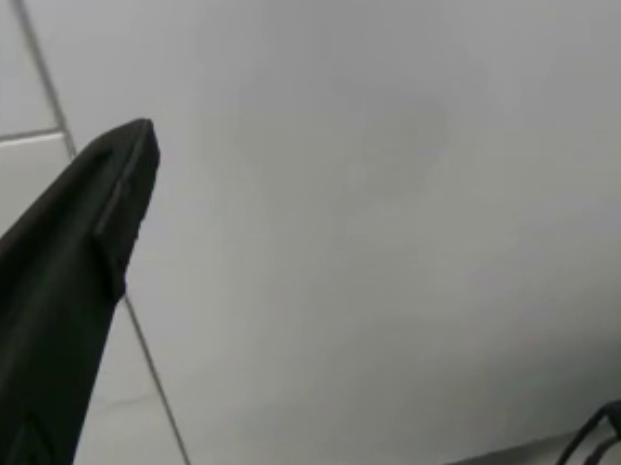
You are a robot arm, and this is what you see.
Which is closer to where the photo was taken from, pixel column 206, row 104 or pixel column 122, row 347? pixel column 206, row 104
